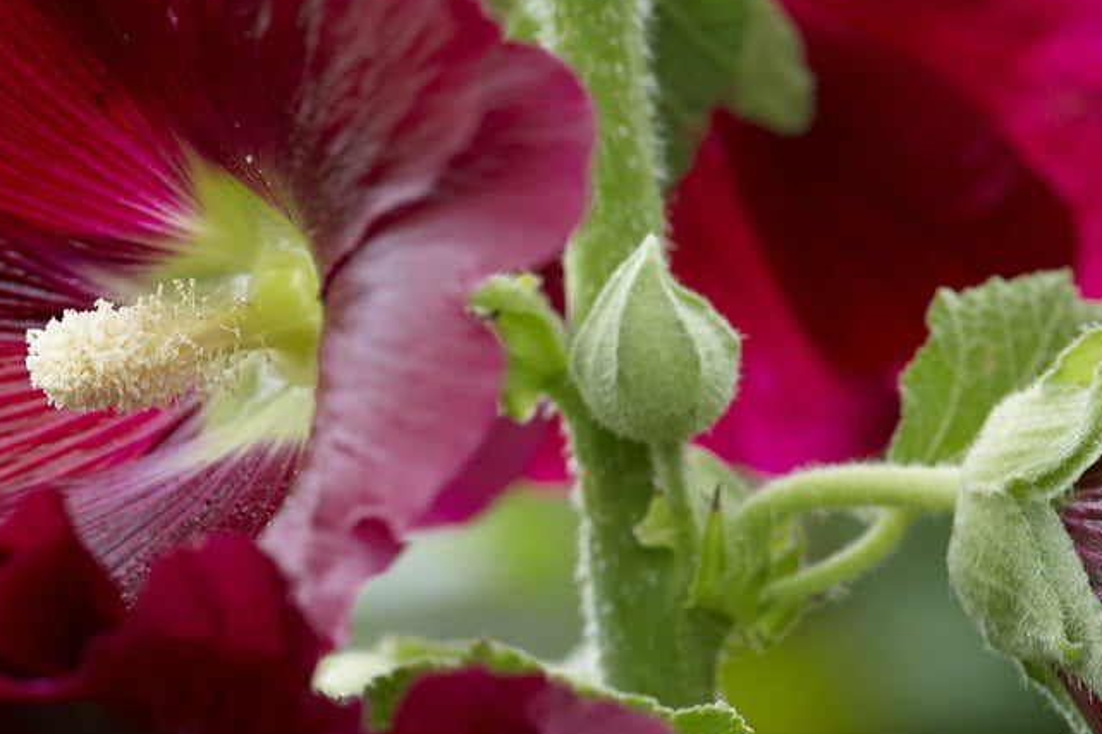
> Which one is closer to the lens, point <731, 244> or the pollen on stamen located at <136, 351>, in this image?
Should be the pollen on stamen located at <136, 351>.
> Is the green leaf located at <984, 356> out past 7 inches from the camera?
Yep
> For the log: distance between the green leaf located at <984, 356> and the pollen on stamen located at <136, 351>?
I'd say 2.6 inches.
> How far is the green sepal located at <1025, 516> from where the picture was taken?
That's 12.5 inches.
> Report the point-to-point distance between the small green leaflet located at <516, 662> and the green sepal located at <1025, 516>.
Around 1.6 inches, point to point.
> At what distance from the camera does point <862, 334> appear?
Around 15.7 inches.
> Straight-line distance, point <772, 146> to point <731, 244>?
The distance is about 0.4 inches.
